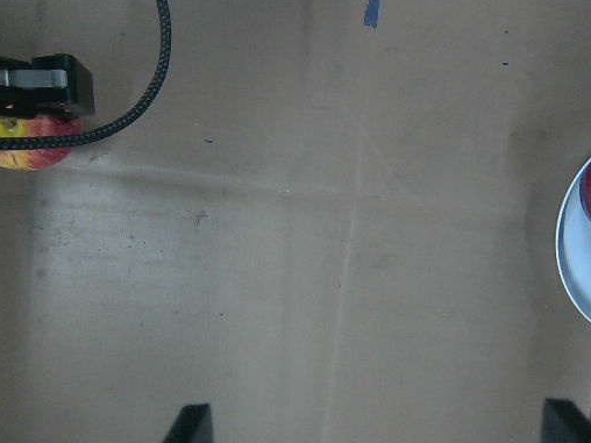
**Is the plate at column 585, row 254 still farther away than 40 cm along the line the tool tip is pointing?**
No

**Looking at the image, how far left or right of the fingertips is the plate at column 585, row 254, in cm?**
19.3 cm to the right

